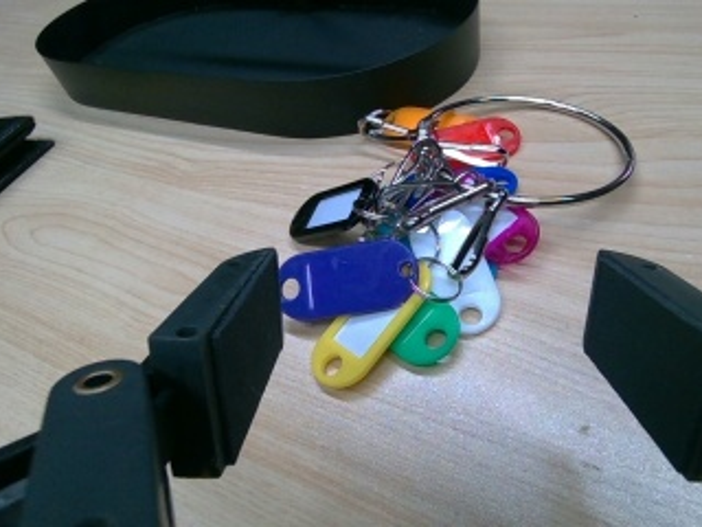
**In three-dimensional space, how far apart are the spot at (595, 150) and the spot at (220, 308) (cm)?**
Approximately 17.2 cm

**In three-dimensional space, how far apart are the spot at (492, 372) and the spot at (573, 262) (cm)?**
Approximately 5.0 cm

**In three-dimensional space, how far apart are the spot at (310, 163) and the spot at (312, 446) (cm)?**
Approximately 13.1 cm

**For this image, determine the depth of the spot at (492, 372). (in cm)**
Approximately 13.2 cm

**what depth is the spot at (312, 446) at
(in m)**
Approximately 0.130 m

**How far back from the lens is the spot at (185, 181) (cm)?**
Approximately 23.1 cm

